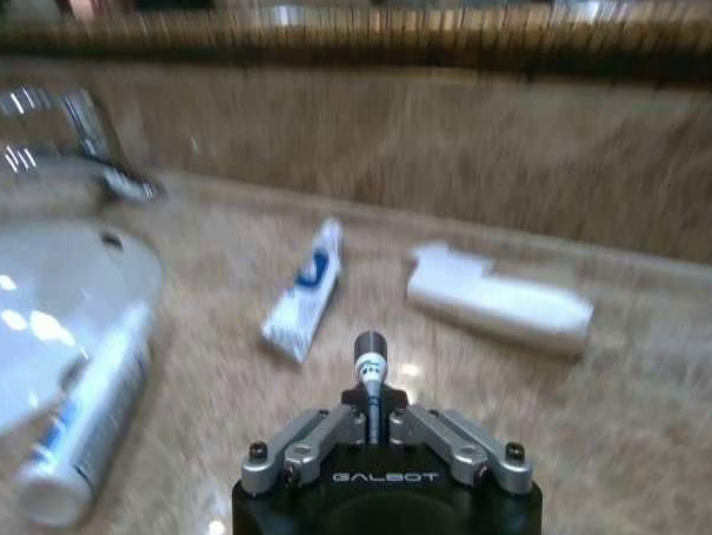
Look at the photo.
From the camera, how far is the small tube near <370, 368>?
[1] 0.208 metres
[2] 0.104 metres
1
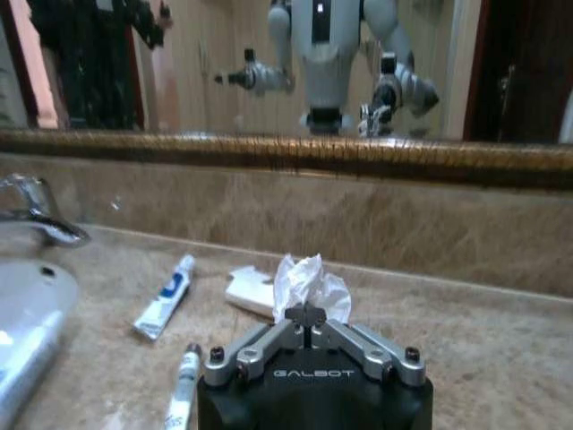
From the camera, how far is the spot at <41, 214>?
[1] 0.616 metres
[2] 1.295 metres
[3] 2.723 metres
1
